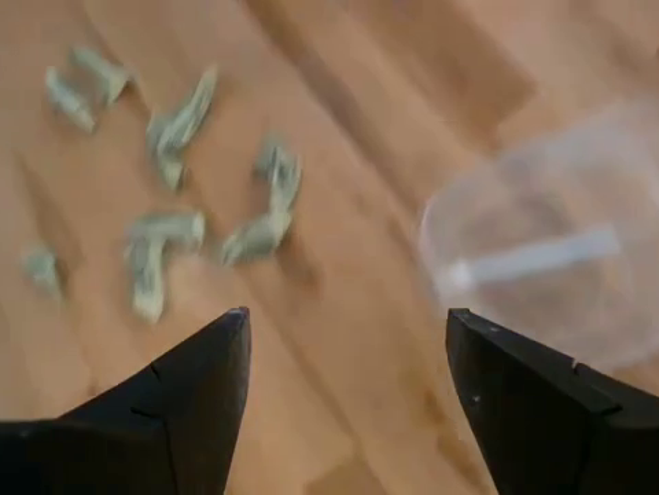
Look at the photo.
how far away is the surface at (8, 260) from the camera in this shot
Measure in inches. I'd estimate 12.5in.
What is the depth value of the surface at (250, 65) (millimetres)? Looks like 277mm.
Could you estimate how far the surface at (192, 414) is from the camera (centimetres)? The camera is 6.8cm from the surface at (192, 414).
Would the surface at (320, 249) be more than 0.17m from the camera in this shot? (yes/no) Yes.
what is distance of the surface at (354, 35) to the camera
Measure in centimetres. Approximately 25.9cm.
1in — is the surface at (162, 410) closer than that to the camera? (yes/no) No.
